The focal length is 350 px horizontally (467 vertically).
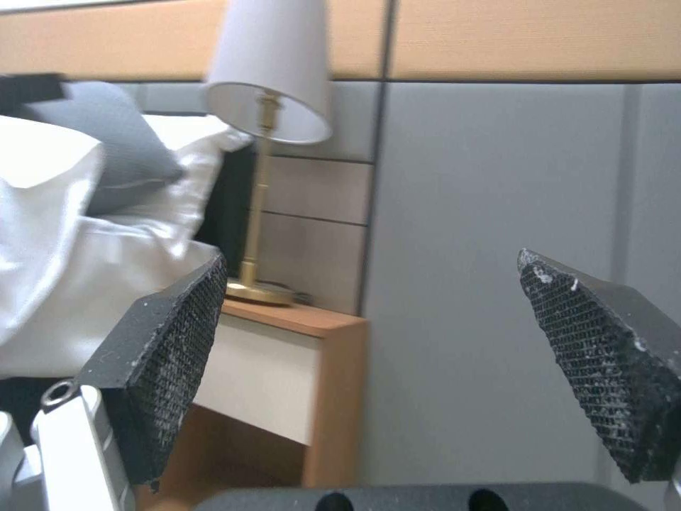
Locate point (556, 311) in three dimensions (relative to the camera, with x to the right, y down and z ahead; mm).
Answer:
(62, 12, 99)

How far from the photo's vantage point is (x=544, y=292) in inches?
4.13

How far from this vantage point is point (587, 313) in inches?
3.42

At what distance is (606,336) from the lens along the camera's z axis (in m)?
0.081

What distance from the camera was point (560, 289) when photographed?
97 millimetres

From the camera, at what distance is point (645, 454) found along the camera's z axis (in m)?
0.074

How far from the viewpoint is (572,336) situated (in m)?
0.093

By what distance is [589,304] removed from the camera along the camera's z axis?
86 mm

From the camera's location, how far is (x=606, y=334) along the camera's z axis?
0.081m

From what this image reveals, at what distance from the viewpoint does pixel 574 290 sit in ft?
0.300
